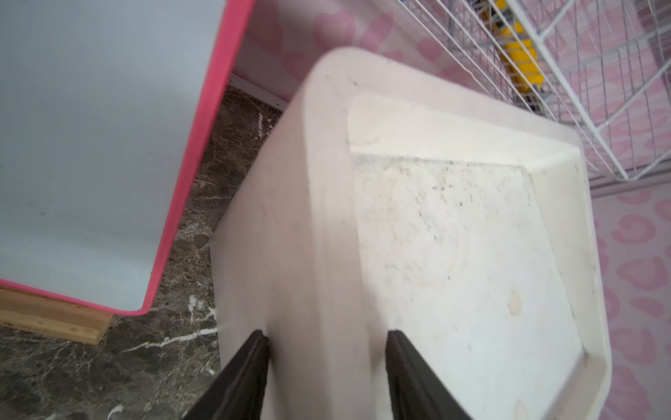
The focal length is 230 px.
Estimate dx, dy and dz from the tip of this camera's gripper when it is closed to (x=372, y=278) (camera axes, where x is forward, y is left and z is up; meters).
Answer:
(0.008, -0.019, 0.022)

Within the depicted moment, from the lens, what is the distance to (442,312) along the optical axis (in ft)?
0.390

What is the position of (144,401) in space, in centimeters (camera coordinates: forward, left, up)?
(23.2, 18.2, -17.8)

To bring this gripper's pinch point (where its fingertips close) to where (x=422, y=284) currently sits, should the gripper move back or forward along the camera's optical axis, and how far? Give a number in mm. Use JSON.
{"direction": "forward", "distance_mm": 21}

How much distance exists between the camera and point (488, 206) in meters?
0.160

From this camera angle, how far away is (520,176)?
0.633 ft

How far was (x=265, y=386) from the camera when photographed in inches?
3.31

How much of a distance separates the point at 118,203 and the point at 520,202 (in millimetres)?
266

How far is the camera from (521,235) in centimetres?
17.8

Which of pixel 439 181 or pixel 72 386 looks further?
pixel 72 386

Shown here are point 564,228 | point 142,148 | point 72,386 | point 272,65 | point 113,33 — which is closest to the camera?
point 113,33

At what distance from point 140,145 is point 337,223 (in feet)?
0.285

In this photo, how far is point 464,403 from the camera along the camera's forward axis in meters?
0.114

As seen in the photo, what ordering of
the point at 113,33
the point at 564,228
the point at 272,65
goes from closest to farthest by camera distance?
the point at 113,33
the point at 564,228
the point at 272,65

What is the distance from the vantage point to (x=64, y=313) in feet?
0.595

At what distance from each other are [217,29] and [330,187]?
0.176 ft

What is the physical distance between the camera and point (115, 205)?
0.116 meters

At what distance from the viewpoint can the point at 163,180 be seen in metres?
0.104

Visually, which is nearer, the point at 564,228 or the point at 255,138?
the point at 564,228

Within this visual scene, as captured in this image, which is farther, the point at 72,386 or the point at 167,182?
the point at 72,386

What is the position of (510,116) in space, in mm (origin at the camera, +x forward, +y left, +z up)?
(130, -101, 48)

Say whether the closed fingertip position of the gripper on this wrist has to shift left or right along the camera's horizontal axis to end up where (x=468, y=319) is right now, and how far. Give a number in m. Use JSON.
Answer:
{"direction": "right", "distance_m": 0.077}

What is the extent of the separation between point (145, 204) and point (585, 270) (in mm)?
303

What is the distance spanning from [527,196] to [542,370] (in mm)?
118

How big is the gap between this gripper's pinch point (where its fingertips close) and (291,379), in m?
0.025

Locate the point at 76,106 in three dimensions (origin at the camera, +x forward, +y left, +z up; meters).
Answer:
(0.084, 0.091, 0.035)

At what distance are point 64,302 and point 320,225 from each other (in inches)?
9.87
